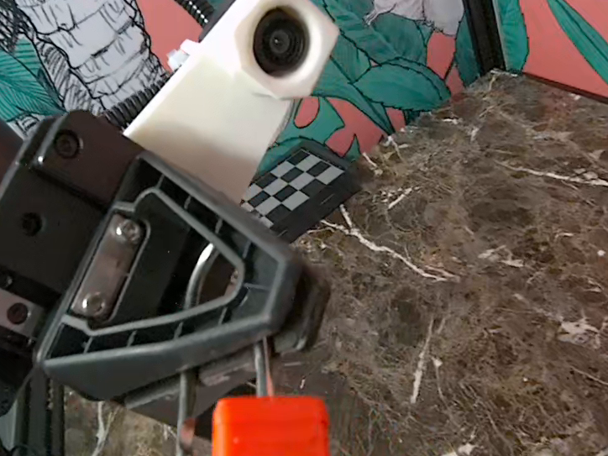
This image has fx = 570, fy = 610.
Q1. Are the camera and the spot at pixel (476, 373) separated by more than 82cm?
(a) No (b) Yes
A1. a

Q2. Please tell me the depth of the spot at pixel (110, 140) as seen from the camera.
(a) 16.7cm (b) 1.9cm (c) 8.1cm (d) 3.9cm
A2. a

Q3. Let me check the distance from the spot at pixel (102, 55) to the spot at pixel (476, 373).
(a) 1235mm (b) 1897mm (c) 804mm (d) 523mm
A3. d

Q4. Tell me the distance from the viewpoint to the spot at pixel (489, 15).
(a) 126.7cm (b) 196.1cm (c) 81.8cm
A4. c

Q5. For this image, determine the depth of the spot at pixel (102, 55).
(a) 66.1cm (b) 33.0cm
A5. a

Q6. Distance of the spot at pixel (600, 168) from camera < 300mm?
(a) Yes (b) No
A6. b

